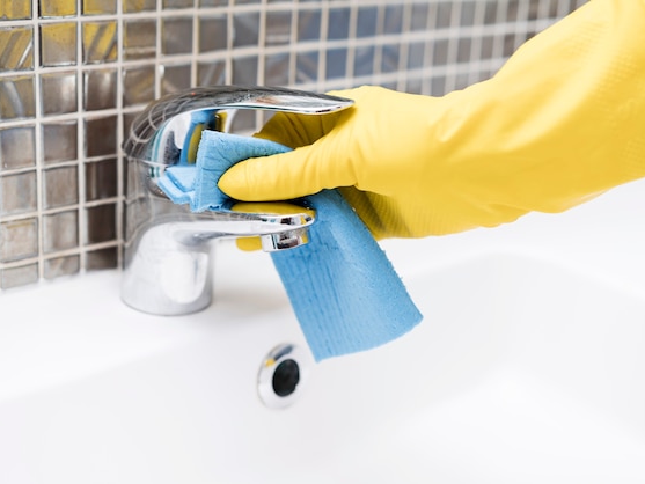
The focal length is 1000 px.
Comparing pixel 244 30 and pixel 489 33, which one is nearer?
pixel 244 30

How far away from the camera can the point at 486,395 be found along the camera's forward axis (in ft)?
2.62

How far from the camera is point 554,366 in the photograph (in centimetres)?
81

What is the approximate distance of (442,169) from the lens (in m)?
0.52

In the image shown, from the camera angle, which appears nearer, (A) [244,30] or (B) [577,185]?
(B) [577,185]

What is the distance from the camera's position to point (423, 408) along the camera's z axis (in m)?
0.77

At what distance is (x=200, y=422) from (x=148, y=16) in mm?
271

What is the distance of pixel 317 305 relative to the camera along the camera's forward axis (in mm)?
614

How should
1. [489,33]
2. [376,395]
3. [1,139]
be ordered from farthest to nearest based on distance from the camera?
[489,33] → [376,395] → [1,139]

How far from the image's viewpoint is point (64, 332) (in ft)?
2.10

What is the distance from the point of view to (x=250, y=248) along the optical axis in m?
0.65

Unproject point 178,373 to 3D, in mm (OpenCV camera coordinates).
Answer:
(-92, 84, 639)

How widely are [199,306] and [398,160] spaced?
21 cm

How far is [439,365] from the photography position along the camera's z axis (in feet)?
2.58

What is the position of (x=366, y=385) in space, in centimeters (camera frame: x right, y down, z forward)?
(3, 11, 74)

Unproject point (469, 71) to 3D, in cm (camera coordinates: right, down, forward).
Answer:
(14, -16, 93)

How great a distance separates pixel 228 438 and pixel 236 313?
0.08m

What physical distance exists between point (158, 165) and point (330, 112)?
12 cm

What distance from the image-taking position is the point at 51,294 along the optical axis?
0.68 meters

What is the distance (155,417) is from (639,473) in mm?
352

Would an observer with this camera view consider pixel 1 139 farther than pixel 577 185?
Yes

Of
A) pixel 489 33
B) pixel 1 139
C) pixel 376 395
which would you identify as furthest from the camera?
pixel 489 33

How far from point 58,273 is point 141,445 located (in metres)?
0.14
